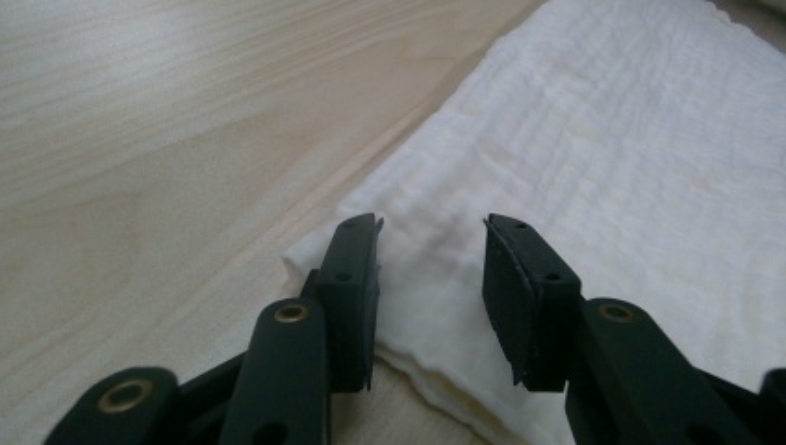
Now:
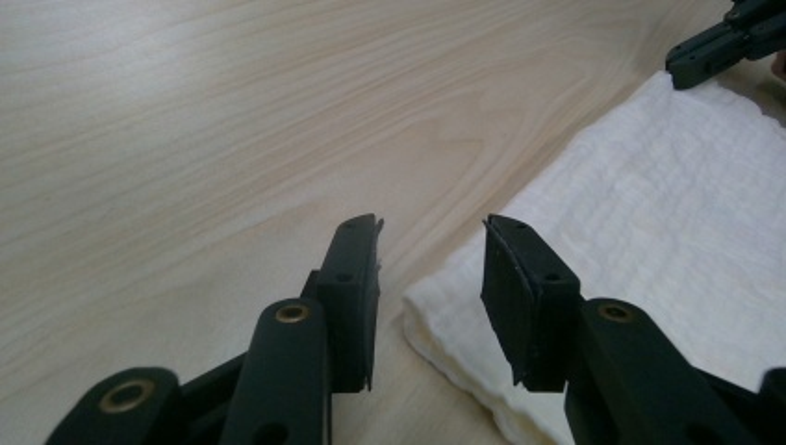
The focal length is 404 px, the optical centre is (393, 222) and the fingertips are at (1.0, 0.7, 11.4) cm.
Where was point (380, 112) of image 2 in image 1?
[343, 29]
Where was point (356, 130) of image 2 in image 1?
[315, 47]
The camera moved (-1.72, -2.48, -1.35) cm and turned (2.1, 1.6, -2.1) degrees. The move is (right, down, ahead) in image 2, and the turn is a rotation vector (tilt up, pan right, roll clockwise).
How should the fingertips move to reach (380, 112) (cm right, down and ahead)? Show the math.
Same point in image 1: (343, 29)
Lens distortion: small
With the camera's turn undone = (343, 29) rotated by (-2.1, -1.6, 2.1) degrees = (339, 44)
Disparity in y = 44 - 112 = -68 px
Pixels from centre = 44 - 222 = -178 px
Depth = (focal length × move down - pixels from centre × move ahead) / disparity = (404 × (-2.48) - (-178) × (-1.35)) / (-68) = (-1001.92 - 240.3) / (-68) = -1242.22 / (-68) = 18.3 cm
Right of the camera = (x - centre x) × depth / focal length = (380 - 393) × 18.3 / 404 = -0.6 cm
Down from the camera = (y - centre y) × depth / focal length = (112 - 222) × 18.3 / 404 = -5.0 cm
Offset = (right, down, depth) - fingertips = (-0.6, -5.0, 18.3) - (1.0, 0.7, 11.4) = (-1.6, -5.7, 6.9) cm
Between the fingers? no
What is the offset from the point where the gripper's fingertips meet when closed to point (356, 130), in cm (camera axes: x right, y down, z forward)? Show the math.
Same point in image 1: (315, 47)
Lens distortion: small
With the camera's turn undone = (315, 47) rotated by (-2.1, -1.6, 2.1) degrees = (311, 61)
Disparity in y = 61 - 130 = -69 px
Pixels from centre = 61 - 222 = -161 px
Depth = (focal length × move down - pixels from centre × move ahead) / disparity = (404 × (-2.48) - (-161) × (-1.35)) / (-69) = (-1001.92 - 217.35) / (-69) = -1219.27 / (-69) = 17.7 cm
Right of the camera = (x - centre x) × depth / focal length = (356 - 393) × 17.7 / 404 = -1.6 cm
Down from the camera = (y - centre y) × depth / focal length = (130 - 222) × 17.7 / 404 = -4.0 cm
Offset = (right, down, depth) - fingertips = (-1.6, -4.0, 17.7) - (1.0, 0.7, 11.4) = (-2.6, -4.7, 6.3) cm
Between the fingers? no
